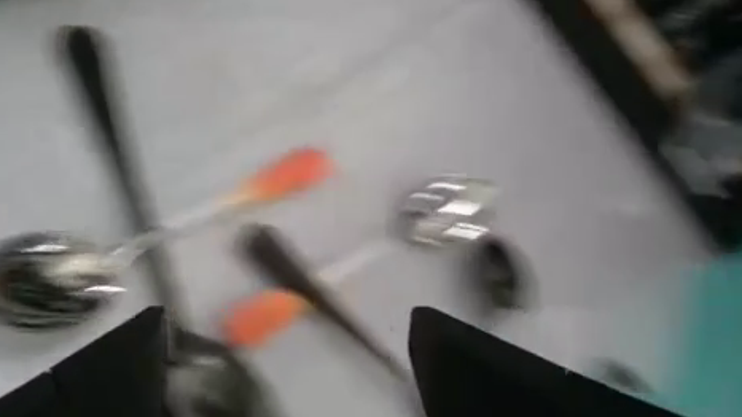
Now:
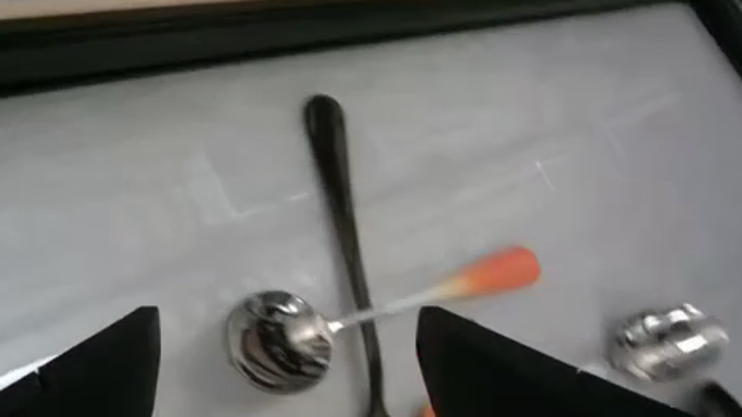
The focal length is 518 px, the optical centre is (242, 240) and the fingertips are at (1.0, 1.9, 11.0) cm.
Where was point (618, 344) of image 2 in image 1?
[407, 220]
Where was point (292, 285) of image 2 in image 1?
[63, 217]
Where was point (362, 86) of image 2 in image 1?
[120, 10]
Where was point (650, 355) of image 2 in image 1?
[435, 224]
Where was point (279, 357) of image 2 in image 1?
[37, 299]
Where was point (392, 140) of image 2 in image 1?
[164, 60]
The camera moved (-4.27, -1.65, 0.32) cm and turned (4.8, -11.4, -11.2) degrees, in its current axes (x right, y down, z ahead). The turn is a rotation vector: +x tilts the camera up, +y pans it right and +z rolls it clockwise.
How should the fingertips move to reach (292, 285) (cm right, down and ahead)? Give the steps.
Same point in image 1: (63, 217)
Lens distortion: small
Corrected for the turn = (63, 217) rotated by (-4.8, 11.4, 11.2) degrees = (175, 237)
Parallax in x = 175 - 292 = -117 px
Pixels from centre = 175 - 242 = -67 px
Depth = (focal length × move right - pixels from centre × move ahead) / parallax = (518 × (-4.27) - (-67) × 0.32) / (-117) = (-2211.86 - (-21.44)) / (-117) = -2190.42 / (-117) = 18.7 cm
Right of the camera = (x - centre x) × depth / focal length = (292 - 242) × 18.7 / 518 = 1.8 cm
Down from the camera = (y - centre y) × depth / focal length = (285 - 240) × 18.7 / 518 = 1.6 cm
Offset = (right, down, depth) - fingertips = (1.8, 1.6, 18.7) - (1.0, 1.9, 11.0) = (0.8, -0.3, 7.7) cm
Would the fingertips close on that exact spot? no
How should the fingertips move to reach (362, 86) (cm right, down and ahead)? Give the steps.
Same point in image 1: (120, 10)
Lens distortion: small
Corrected for the turn = (120, 10) rotated by (-4.8, 11.4, 11.2) degrees = (267, 55)
Parallax in x = 267 - 362 = -95 px
Pixels from centre = 267 - 242 = 25 px
Depth = (focal length × move right - pixels from centre × move ahead) / parallax = (518 × (-4.27) - 25 × 0.32) / (-95) = (-2211.86 - 8) / (-95) = -2219.86 / (-95) = 23.4 cm
Right of the camera = (x - centre x) × depth / focal length = (362 - 242) × 23.4 / 518 = 5.4 cm
Down from the camera = (y - centre y) × depth / focal length = (86 - 240) × 23.4 / 518 = -7.0 cm
Offset = (right, down, depth) - fingertips = (5.4, -7.0, 23.4) - (1.0, 1.9, 11.0) = (4.4, -8.9, 12.4) cm
Would the fingertips close on that exact spot? no
